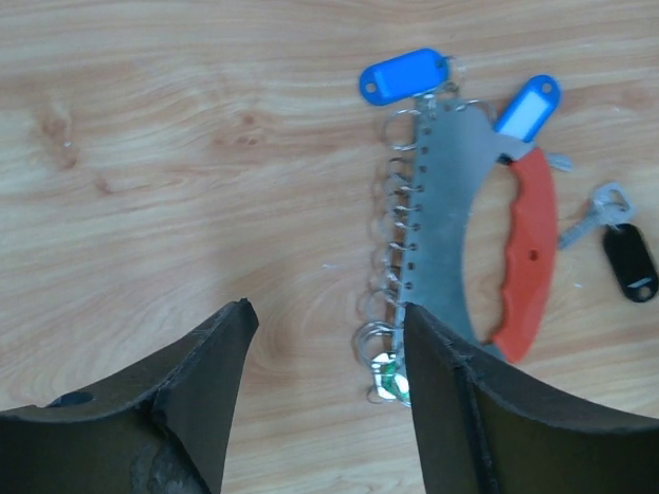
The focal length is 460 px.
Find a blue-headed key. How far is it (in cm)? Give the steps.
Location: (404, 76)
Edges: (360, 91), (447, 62)
Apparent size = √((447 - 360)² + (91 - 62)²) = 92 px
Physical size ≈ 5.0 cm
Distance from the camera = focal length · physical size / apparent size = 460 · 5.0 / 92 = 25.0 cm
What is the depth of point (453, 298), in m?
0.241
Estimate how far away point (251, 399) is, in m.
0.228
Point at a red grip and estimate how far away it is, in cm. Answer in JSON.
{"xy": [532, 235], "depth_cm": 24.9}
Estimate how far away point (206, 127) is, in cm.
22.9
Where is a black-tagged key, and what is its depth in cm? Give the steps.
Location: (626, 249)
Edges: (617, 227), (647, 300)
Apparent size = √((647 - 617)² + (300 - 227)²) = 79 px
Physical size ≈ 4.6 cm
Distance from the camera = focal length · physical size / apparent size = 460 · 4.6 / 79 = 26.8 cm
